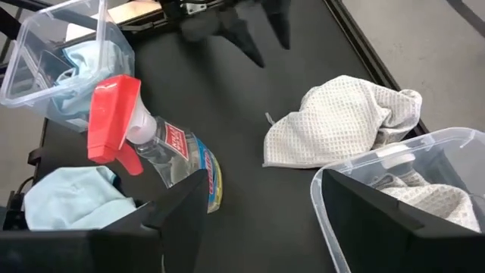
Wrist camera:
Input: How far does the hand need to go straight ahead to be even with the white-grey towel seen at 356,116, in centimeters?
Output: 27.6
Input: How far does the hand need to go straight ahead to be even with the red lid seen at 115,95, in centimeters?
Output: 10.6
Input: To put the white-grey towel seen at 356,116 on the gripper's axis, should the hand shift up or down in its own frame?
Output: down
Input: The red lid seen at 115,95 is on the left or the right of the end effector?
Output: left
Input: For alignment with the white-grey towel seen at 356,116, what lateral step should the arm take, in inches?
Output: 6.6 to the right
